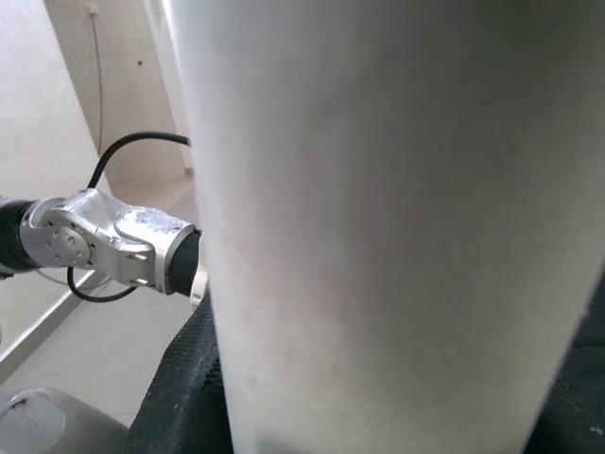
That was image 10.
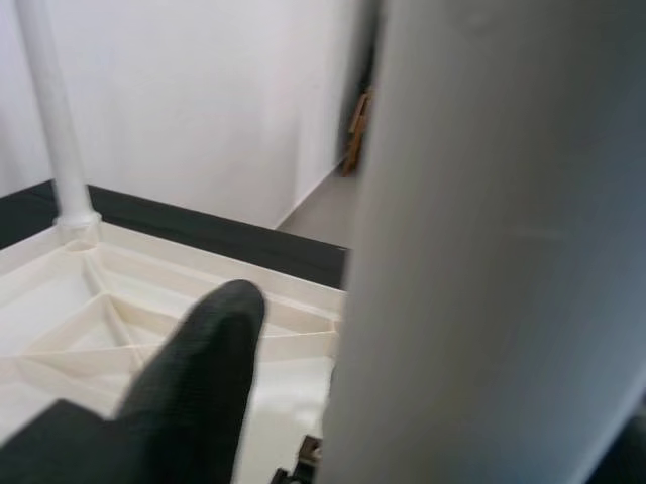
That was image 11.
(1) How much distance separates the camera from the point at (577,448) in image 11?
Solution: Around 2.2 in
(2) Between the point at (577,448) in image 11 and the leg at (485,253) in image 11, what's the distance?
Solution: Around 1.4 in
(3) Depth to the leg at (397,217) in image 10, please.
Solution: Around 1.8 in
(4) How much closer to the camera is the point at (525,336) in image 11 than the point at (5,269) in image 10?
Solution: 10.1 in
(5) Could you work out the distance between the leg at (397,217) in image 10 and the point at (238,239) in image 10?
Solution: Around 0.9 in
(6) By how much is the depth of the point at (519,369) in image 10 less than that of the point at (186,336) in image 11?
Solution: 0.8 in
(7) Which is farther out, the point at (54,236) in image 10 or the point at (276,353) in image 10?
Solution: The point at (54,236) in image 10
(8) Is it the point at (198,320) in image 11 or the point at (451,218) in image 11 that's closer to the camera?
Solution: The point at (451,218) in image 11
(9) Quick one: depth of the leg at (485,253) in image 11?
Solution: Around 1.6 in
